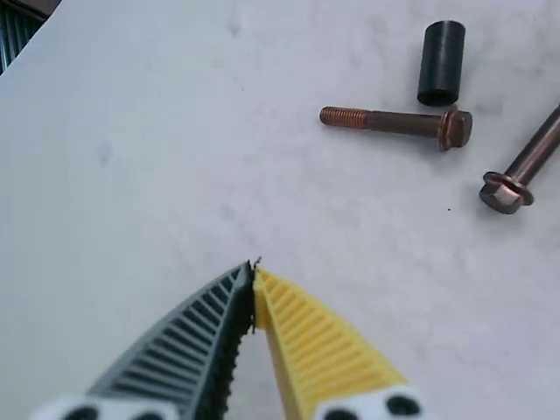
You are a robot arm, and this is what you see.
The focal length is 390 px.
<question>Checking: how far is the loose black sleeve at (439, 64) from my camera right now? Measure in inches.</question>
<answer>The depth is 7.0 inches.</answer>
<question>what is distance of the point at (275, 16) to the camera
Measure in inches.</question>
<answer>That's 10.2 inches.</answer>
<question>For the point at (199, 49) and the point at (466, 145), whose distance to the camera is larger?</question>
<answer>Probably the point at (199, 49).</answer>
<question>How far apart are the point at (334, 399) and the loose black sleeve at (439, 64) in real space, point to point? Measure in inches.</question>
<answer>~6.2 inches</answer>
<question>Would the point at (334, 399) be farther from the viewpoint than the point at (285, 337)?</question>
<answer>No.</answer>
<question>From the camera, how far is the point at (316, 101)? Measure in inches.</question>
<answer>I'd say 9.0 inches.</answer>
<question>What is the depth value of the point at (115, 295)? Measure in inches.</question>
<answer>Maybe 11.1 inches.</answer>
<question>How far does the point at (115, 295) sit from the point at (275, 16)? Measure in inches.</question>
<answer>About 8.7 inches.</answer>
